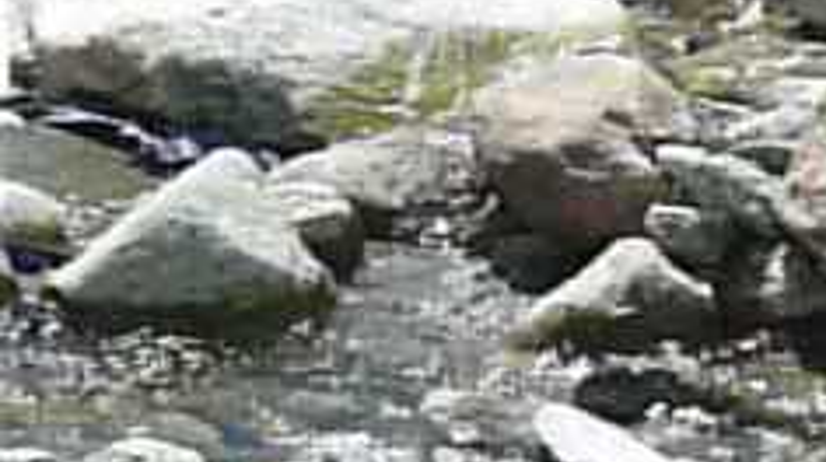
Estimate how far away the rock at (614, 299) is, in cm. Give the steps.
Edge pixels: (522, 314), (718, 313)
True size: about 17.7 cm
Apparent size = sqrt((718 - 522)^2 + (314 - 313)^2) = 196 px
Focal length: about 6470 px
Depth = focal length * true size / apparent size = 6470 * 17.7 / 196 = 584.3 cm
